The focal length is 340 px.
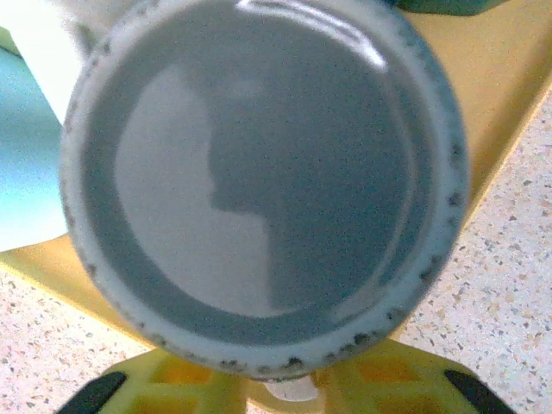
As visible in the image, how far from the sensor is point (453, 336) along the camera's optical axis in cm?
14.7

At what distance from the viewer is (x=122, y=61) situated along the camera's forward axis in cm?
6.3

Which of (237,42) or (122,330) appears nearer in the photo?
(237,42)

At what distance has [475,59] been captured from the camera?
5.08 inches

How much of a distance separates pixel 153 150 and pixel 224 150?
1.4 cm

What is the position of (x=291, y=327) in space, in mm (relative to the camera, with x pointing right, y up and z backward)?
(3, -22, -63)

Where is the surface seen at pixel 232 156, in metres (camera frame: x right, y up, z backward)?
(-0.009, 0.011, -0.067)

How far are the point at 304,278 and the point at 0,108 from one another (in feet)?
0.332

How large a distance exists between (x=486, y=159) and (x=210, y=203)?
116 millimetres

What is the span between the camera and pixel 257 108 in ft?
0.213

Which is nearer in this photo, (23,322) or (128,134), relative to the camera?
(128,134)

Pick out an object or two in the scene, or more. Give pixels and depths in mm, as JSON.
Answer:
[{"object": "mug", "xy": [263, 172], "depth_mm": 66}]

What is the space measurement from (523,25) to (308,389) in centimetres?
15.0

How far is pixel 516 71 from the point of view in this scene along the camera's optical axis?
12.8 centimetres

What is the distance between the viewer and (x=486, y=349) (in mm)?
147

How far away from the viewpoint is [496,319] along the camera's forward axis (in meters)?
0.144

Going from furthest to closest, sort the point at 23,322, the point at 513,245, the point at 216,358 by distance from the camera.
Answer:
the point at 23,322 → the point at 513,245 → the point at 216,358

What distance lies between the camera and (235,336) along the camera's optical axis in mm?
63
